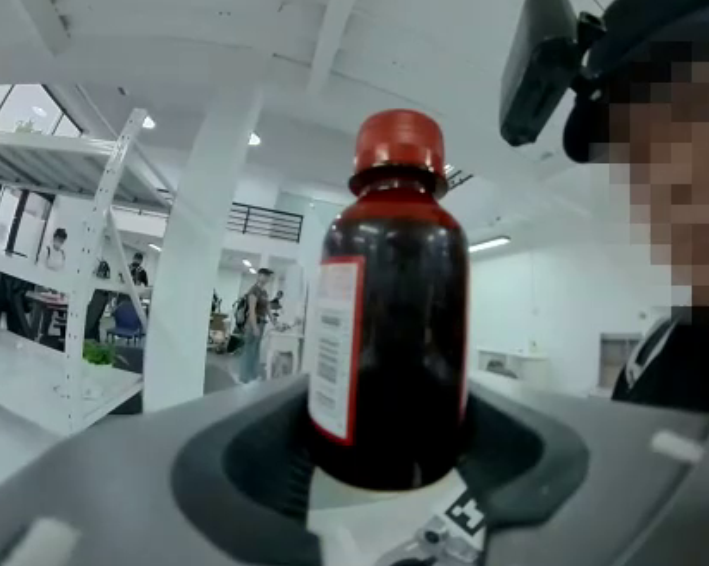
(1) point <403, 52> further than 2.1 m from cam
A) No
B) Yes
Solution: A
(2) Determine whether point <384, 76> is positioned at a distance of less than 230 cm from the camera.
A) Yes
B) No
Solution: A
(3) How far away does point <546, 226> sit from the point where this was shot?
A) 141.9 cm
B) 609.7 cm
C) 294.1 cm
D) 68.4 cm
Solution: C
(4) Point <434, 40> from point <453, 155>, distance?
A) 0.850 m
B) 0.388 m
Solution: A
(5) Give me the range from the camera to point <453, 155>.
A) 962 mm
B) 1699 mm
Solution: B
